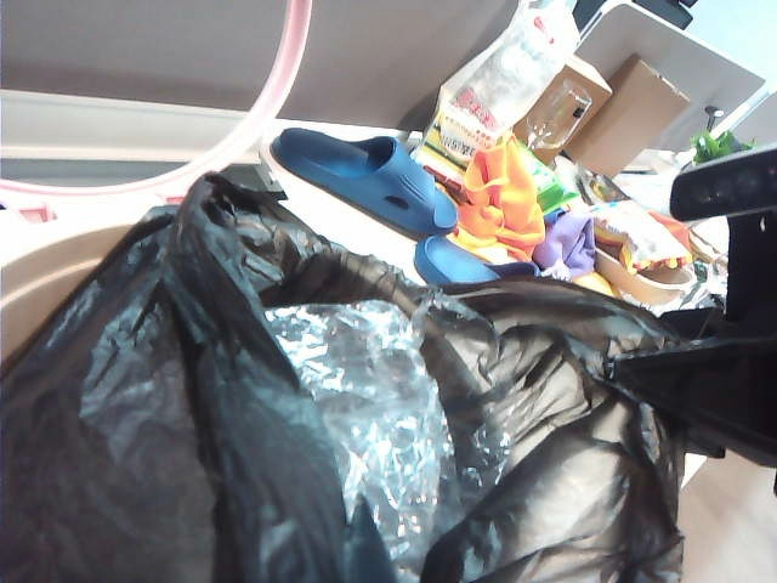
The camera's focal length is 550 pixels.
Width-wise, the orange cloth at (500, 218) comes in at 0.124 metres.
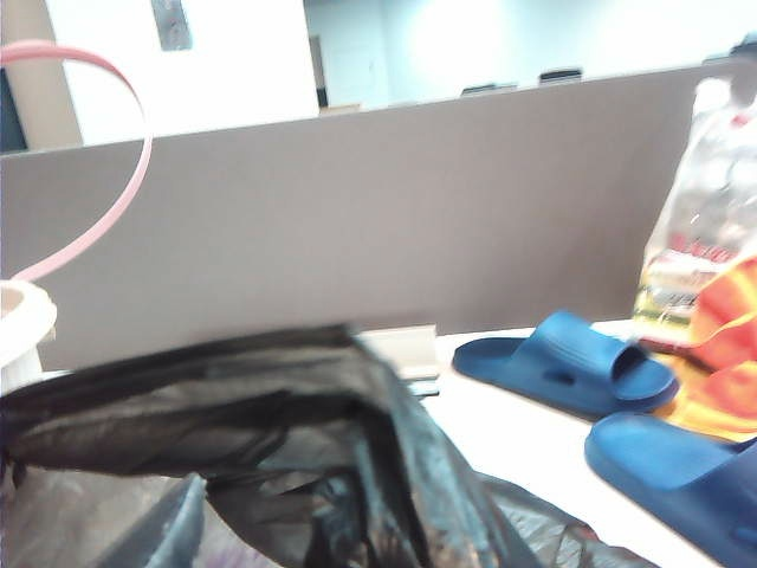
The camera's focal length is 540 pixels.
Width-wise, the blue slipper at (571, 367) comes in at 0.102 metres.
